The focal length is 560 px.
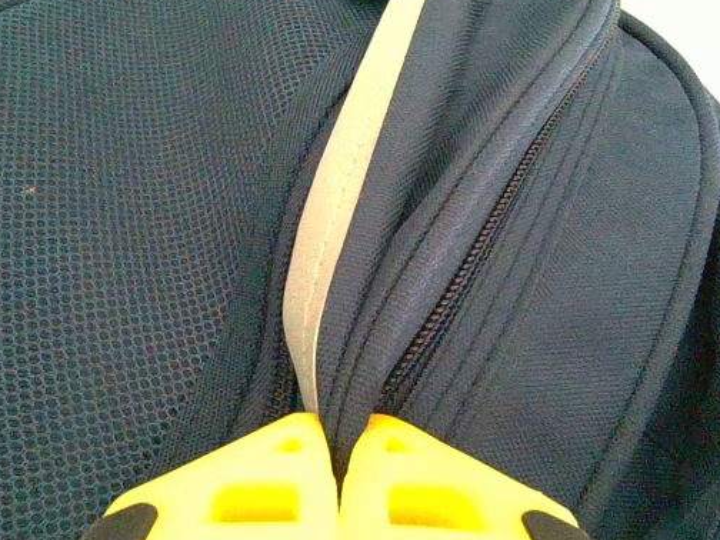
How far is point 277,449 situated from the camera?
0.257 ft

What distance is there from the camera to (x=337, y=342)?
9.1 centimetres

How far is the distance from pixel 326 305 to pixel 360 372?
1.2 centimetres

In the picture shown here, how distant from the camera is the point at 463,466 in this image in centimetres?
7.4

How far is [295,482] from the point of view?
0.070 meters

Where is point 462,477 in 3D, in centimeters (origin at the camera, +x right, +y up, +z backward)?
(1.3, -2.7, -7.2)

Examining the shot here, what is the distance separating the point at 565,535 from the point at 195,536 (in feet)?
0.131

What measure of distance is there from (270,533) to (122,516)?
0.057 feet

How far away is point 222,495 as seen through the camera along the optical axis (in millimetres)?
69

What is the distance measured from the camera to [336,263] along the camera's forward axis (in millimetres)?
92

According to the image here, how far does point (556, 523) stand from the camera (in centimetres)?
6.2

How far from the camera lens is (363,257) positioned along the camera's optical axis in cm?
9.5

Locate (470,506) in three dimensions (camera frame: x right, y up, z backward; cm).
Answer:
(1.4, -2.9, -6.8)

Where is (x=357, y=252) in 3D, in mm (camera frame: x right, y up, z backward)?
(0, 3, -94)

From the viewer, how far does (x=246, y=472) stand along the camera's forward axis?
0.235ft
